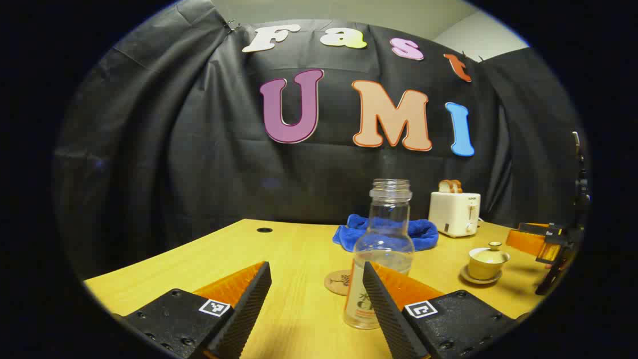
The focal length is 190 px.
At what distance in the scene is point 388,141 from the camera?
622 millimetres

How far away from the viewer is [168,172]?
1.949 feet

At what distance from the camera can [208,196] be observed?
0.615 metres

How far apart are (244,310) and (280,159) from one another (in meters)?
0.600

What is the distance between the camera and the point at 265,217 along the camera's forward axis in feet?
2.131

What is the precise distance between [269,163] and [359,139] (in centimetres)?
33.1

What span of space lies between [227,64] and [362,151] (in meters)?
0.784

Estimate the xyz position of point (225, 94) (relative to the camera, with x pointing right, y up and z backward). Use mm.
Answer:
(-398, 417, -627)

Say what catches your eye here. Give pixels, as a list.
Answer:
- teacup [487, 261]
- coaster [338, 282]
- clear uncapped water bottle [383, 251]

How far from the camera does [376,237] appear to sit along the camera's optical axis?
15.3cm

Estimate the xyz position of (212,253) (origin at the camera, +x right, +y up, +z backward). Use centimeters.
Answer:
(-23.6, -18.3, -32.0)

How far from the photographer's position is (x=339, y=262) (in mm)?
339

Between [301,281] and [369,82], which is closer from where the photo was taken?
[301,281]

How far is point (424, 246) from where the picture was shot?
35.4cm

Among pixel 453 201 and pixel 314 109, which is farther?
pixel 314 109

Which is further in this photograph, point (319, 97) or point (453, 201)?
point (319, 97)

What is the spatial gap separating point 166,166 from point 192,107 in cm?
31.6

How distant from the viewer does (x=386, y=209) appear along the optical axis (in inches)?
6.10
